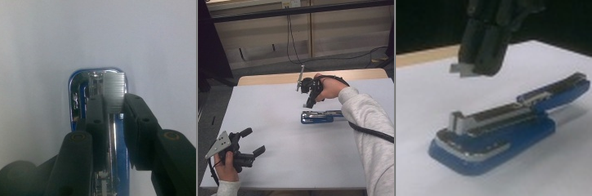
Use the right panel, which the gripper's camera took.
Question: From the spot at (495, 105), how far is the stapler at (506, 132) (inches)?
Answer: 4.2

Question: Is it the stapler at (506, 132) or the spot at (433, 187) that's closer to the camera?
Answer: spot at (433, 187)

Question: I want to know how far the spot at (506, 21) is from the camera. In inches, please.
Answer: 12.3

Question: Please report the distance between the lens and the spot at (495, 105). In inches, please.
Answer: 18.1

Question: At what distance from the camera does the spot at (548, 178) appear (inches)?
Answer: 12.8

